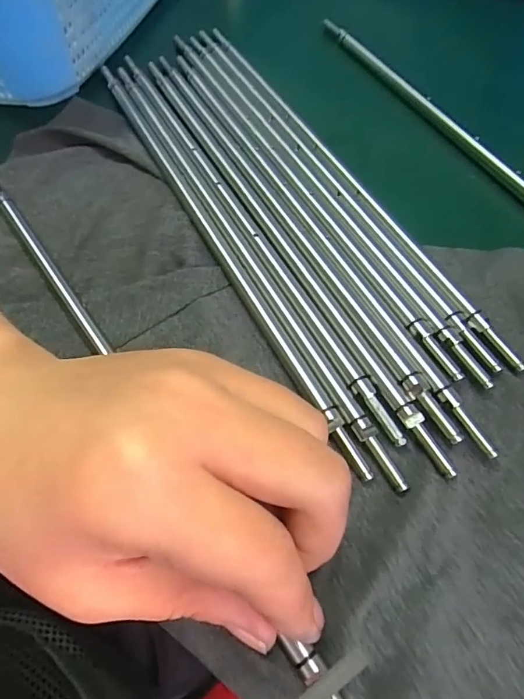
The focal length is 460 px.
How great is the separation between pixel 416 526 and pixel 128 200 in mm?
194

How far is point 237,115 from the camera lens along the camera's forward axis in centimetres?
24.6

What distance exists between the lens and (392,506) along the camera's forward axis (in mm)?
150

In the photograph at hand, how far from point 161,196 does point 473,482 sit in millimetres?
188

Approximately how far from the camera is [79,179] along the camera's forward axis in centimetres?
23.7

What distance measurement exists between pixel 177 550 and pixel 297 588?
0.036 meters

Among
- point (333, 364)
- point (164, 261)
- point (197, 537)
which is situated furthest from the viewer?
point (164, 261)

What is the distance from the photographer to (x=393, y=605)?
0.133 metres

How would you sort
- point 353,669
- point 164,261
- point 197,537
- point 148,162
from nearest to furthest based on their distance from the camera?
point 197,537
point 353,669
point 164,261
point 148,162

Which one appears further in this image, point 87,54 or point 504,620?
point 87,54

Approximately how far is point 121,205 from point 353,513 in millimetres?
177

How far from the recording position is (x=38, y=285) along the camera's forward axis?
204 mm

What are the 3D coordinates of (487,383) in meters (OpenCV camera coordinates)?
(0.081, 0.012, 0.164)

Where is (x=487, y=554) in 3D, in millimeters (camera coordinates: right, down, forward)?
(70, 64, 143)

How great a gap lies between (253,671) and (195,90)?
275 millimetres

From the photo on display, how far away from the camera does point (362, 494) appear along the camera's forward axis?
0.500 feet

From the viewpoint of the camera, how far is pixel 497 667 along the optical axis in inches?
5.00

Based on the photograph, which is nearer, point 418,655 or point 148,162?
point 418,655

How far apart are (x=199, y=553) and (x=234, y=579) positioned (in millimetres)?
11

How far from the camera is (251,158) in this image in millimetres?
228

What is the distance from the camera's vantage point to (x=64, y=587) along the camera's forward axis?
4.50 inches

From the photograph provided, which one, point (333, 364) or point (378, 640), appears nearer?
point (378, 640)

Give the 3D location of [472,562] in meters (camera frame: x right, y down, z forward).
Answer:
(0.065, 0.066, 0.141)
